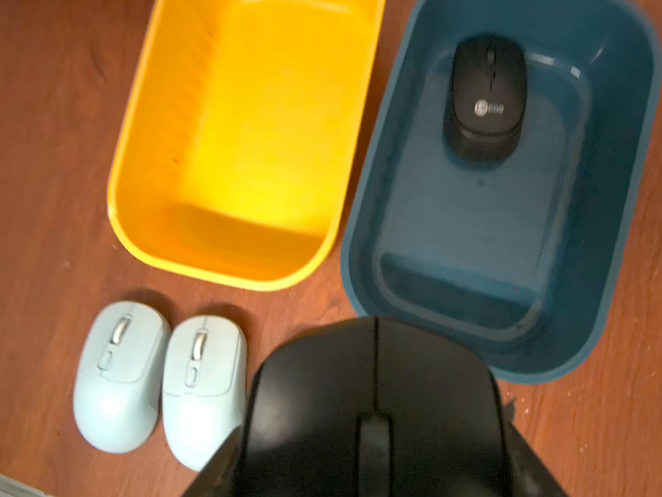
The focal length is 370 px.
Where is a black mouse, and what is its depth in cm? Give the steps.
Pixel: (488, 84)
Endpoints: (449, 93), (525, 103)
Apparent size = √((525 − 449)² + (103 − 93)²) = 77 px
True size ≈ 5.5 cm
Depth = focal length × true size / apparent size = 370 × 5.5 / 77 = 26.4 cm
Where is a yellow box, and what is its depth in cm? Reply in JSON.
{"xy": [228, 181], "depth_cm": 31.3}
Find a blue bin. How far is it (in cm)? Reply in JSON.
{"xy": [484, 253], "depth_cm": 29.4}
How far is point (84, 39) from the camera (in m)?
0.343
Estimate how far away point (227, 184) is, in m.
0.313
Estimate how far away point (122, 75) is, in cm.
33.6
